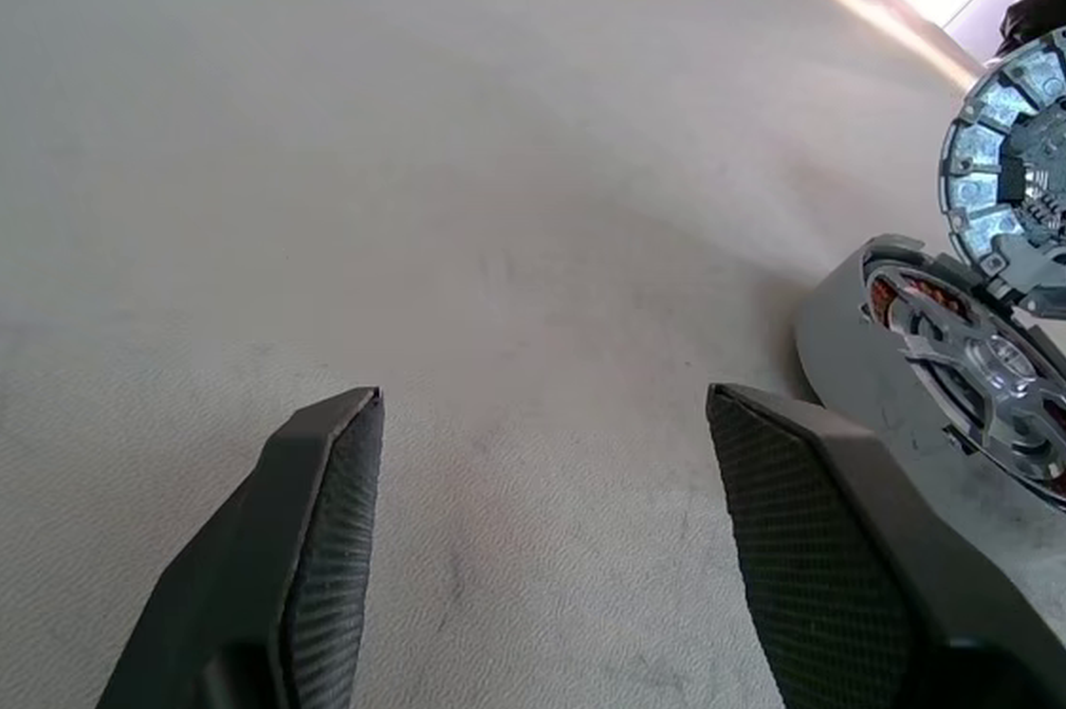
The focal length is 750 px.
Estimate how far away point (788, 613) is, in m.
0.077
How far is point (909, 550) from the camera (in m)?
0.062
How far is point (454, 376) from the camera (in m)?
0.148
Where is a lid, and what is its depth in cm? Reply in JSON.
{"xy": [1006, 154], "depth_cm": 21.2}
